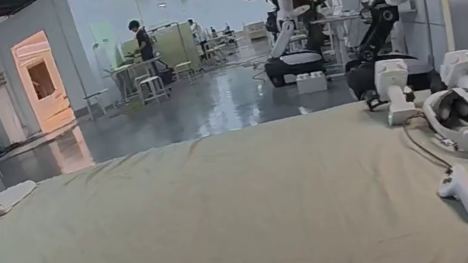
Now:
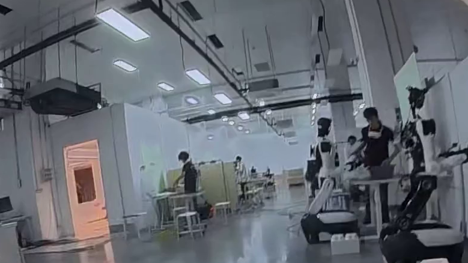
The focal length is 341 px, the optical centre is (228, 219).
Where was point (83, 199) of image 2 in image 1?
[42, 95]
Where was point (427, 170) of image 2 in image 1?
[387, 1]
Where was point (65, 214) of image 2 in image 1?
[27, 112]
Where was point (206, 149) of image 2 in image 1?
[159, 16]
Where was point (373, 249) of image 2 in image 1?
[340, 84]
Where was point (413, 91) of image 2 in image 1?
out of view
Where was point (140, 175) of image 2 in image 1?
[94, 53]
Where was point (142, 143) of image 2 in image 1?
[91, 21]
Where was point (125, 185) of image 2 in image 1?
[82, 67]
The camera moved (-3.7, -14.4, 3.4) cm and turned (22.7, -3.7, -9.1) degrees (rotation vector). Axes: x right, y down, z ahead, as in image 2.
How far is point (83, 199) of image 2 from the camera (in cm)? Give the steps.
Match in image 1: (42, 95)
Lens distortion: too large to triangulate
Depth ≈ 752.8 cm
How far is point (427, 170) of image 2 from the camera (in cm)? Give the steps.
Match in image 1: (387, 1)
Lens distortion: too large to triangulate
Depth ≈ 237.4 cm
